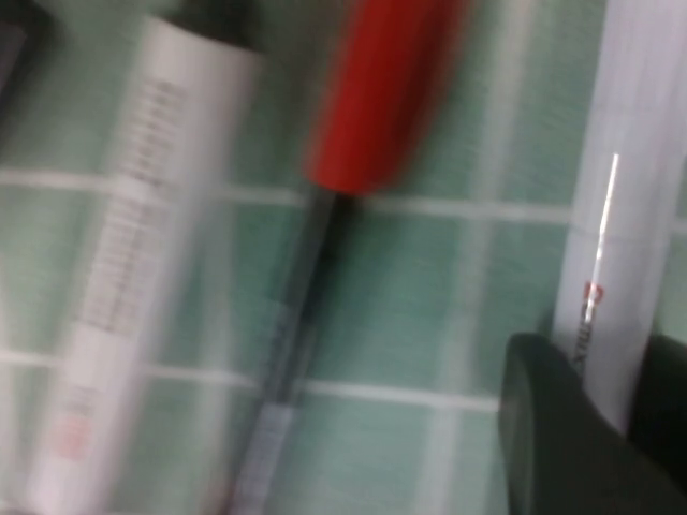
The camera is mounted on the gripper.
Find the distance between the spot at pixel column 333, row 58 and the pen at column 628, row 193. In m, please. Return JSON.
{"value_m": 0.059}

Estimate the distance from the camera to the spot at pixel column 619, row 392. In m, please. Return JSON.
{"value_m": 0.123}

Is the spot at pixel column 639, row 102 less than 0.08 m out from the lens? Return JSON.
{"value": false}

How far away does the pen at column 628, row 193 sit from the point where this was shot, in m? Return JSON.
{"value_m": 0.118}

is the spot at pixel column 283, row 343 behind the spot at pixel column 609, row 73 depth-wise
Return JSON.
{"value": true}

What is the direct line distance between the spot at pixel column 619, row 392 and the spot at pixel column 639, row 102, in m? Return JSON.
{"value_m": 0.053}

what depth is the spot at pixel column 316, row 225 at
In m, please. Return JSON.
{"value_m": 0.128}

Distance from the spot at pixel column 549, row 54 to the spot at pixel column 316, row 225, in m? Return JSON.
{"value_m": 0.052}

